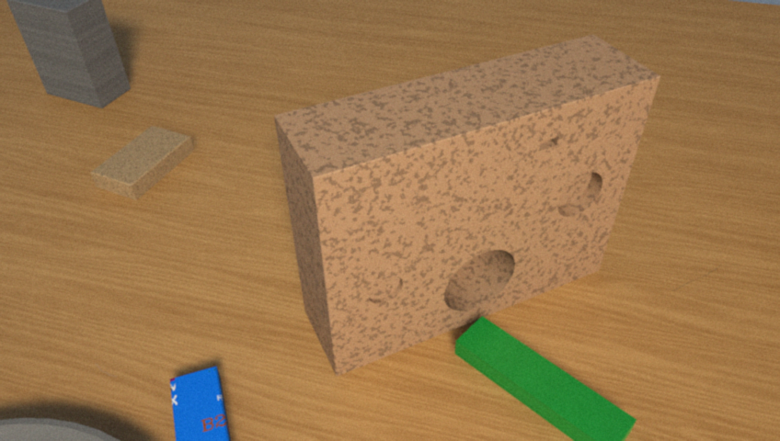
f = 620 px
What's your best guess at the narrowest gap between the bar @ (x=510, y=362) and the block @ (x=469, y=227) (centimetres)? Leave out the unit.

0.6

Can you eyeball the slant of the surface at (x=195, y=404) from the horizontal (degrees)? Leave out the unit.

0

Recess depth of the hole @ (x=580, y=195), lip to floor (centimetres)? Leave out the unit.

0.9

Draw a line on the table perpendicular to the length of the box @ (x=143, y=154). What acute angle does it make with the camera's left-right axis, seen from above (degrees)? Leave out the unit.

25

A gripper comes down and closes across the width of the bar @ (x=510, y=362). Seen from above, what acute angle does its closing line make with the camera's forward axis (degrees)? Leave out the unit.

44

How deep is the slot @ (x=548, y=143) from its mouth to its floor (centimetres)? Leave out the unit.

0.4

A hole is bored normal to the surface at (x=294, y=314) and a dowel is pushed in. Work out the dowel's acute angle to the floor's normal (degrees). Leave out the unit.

0

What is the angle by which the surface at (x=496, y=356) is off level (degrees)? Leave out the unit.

0

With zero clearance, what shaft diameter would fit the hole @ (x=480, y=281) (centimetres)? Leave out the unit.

4.6

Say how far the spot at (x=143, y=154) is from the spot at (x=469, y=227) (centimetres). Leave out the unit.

28.1

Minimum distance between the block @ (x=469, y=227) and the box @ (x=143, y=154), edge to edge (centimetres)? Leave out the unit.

16.9

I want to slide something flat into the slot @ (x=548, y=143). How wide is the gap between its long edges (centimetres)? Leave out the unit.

0.5

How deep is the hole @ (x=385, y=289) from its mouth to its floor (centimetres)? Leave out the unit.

0.3

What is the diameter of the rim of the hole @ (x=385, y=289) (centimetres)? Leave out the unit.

1.9

